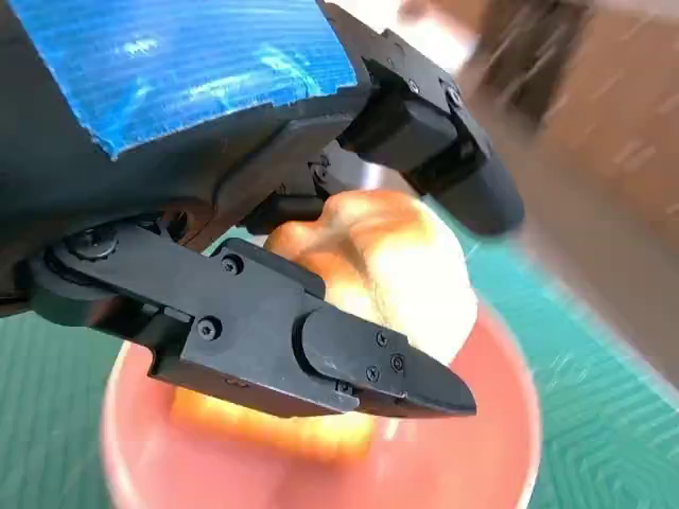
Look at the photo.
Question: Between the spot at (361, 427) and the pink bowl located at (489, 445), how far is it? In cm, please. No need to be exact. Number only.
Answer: 6

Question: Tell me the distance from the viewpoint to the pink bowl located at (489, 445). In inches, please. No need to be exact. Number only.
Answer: 8

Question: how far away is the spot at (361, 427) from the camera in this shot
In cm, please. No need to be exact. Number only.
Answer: 21

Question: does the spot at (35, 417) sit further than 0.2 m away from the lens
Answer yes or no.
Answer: yes

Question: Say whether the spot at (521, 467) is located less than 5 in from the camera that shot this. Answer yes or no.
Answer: no

